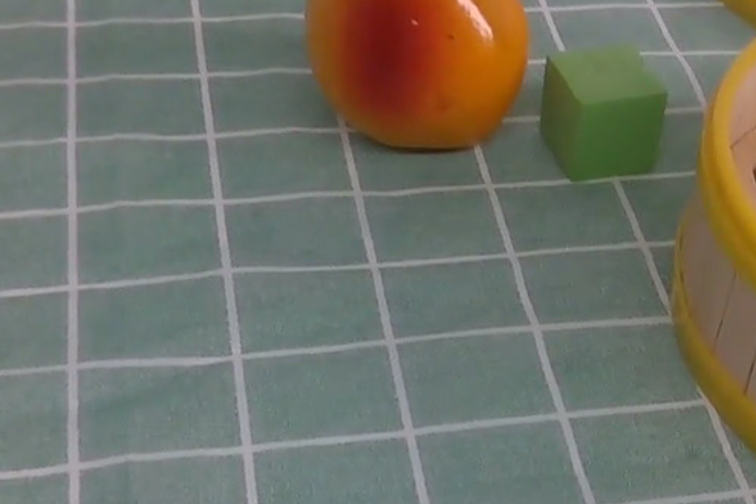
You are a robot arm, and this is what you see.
The span of the green cube from edge to edge is 46 mm.
The picture puts the green cube at a depth of 491 mm.
